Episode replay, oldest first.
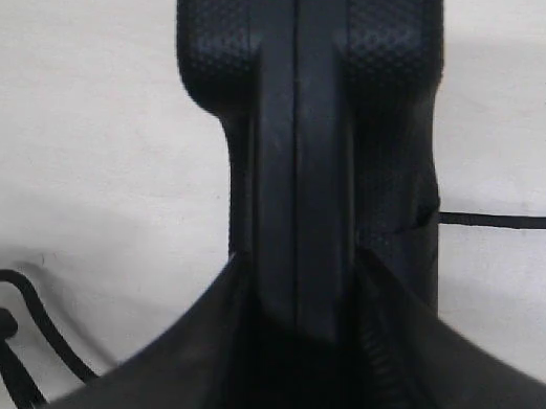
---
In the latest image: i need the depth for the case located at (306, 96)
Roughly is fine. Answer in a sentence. The case located at (306, 96) has a depth from the camera of 10 cm.
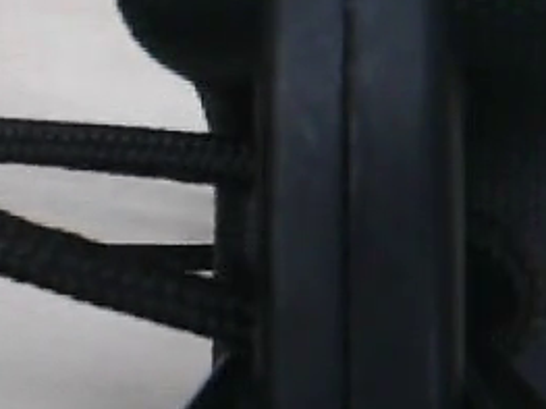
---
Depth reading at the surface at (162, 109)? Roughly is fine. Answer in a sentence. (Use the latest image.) Seen from the camera, the surface at (162, 109) lies at a depth of 34 cm.
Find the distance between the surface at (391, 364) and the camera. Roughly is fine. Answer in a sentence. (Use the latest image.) The scene depth at the surface at (391, 364) is 10 cm.
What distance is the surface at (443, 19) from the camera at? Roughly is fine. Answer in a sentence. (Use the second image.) The estimated depth of the surface at (443, 19) from the camera is 10 cm.
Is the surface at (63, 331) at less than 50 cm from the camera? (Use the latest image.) yes
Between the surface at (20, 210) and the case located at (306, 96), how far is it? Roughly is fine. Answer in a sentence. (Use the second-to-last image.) Measured in 3D, the distance from the case located at (306, 96) to the surface at (20, 210) is 32 cm.
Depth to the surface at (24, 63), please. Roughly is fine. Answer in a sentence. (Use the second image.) Measured from the camera, the surface at (24, 63) is 35 cm away.
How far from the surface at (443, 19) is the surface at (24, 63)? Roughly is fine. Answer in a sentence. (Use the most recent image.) Between the surface at (24, 63) and the surface at (443, 19), the distance is 27 cm.
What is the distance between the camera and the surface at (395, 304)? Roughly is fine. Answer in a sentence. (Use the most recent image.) Relative to the camera, the surface at (395, 304) sits at a depth of 10 cm.
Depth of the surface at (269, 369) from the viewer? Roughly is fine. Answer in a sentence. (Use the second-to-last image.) From where the picture was taken, the surface at (269, 369) is about 10 cm away.
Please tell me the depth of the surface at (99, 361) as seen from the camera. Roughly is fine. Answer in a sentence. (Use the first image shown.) Judging by eye, the surface at (99, 361) is 35 cm from the camera.
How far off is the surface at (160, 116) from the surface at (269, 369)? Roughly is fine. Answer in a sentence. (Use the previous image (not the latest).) The vector from the surface at (269, 369) to the surface at (160, 116) has a length of 27 cm.
